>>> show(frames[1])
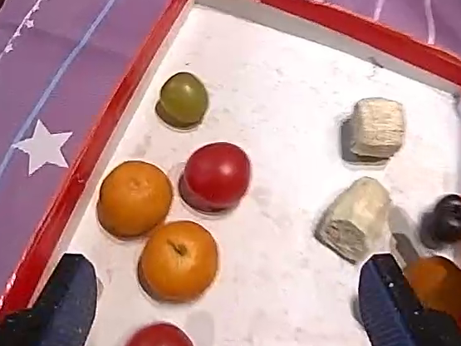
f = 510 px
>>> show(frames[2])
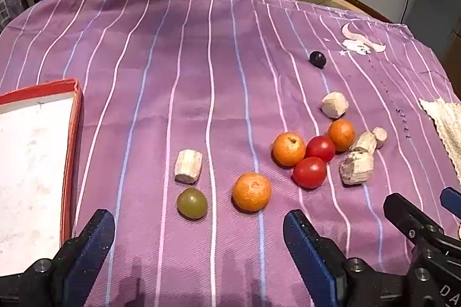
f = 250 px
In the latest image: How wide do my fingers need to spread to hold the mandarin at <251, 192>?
Approximately 0.035 meters
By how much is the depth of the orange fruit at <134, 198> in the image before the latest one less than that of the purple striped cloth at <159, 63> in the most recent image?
0.116 meters
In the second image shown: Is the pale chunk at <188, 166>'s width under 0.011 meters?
Nope
